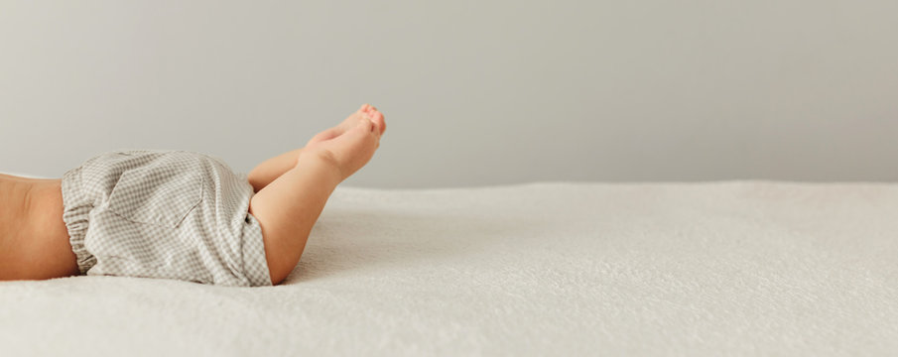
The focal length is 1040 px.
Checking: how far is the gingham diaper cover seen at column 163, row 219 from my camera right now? I'd estimate 108.4 centimeters.
